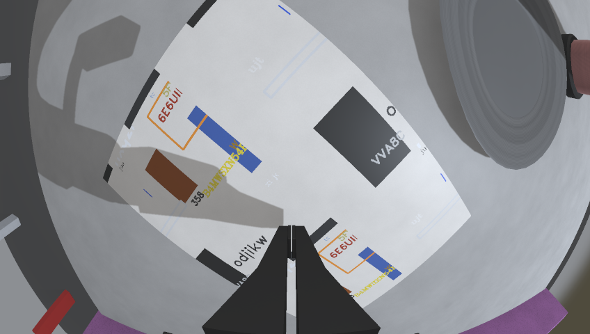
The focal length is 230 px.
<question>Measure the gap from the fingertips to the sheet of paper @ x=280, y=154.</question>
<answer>6cm</answer>
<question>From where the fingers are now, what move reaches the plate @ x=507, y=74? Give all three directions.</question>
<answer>right 20cm, up 14cm, forward 1cm</answer>
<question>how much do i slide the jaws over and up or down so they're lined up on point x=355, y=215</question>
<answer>right 5cm, up 1cm</answer>
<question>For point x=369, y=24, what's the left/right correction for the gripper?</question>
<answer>right 5cm</answer>
